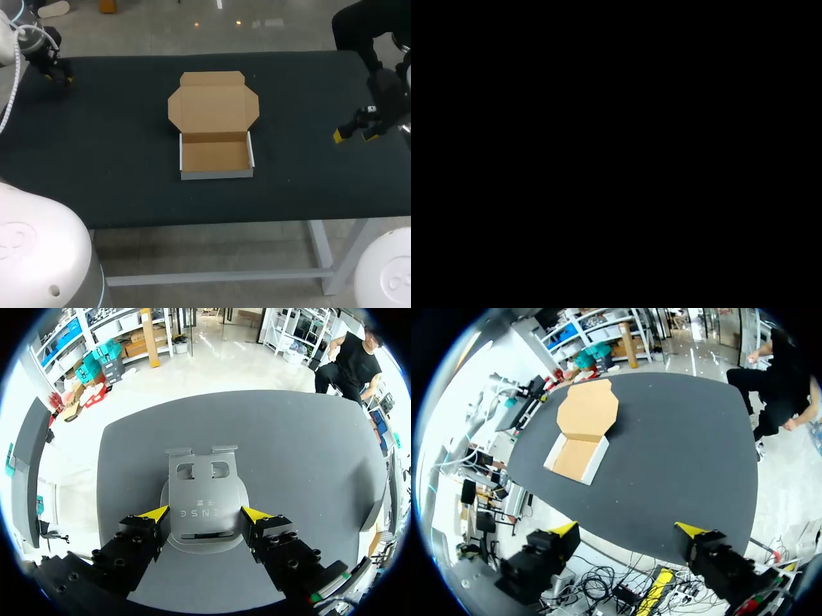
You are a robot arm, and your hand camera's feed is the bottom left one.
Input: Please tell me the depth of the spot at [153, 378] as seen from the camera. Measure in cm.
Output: 140.8
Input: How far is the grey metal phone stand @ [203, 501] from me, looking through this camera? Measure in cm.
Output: 9.9
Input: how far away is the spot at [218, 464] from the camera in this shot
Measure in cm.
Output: 11.4
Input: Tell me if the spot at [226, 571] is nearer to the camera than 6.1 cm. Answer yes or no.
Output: No.
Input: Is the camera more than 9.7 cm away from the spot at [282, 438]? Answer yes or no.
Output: Yes.
